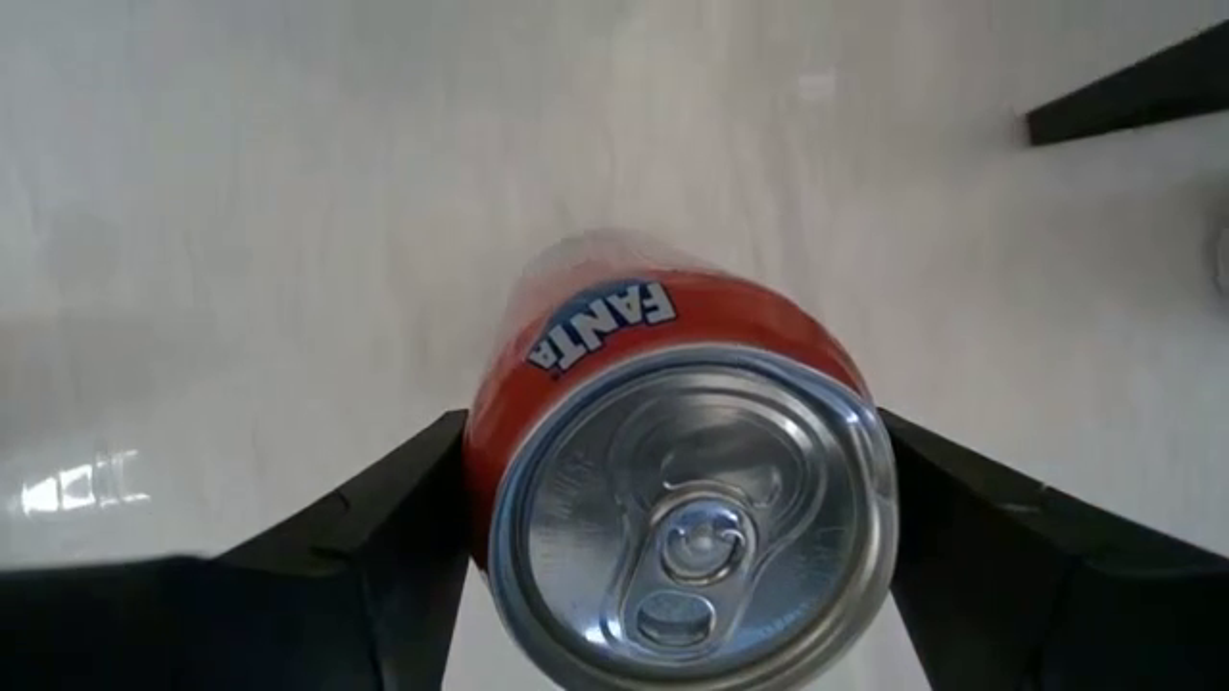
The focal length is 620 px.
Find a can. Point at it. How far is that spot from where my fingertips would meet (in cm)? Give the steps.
Where the fingertips would meet: at (673, 451), depth ≈ 10.9 cm
Can: at (680, 473), depth ≈ 7.9 cm
Ahead = object depth - fingertip depth = 7.9 - 10.9 = -3.0 cm
Right of the fingertips ≈ -0.2 cm
Down from the fingertips ≈ -0.2 cm
Straight-line distance = sqrt(ahead^2 + right^2 + down^2) = sqrt((-3.0)^2 + (-0.2)^2 + (-0.2)^2) = 3.0 cm
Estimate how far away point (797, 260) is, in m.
0.198
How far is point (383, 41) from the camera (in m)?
0.193
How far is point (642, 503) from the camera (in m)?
0.079
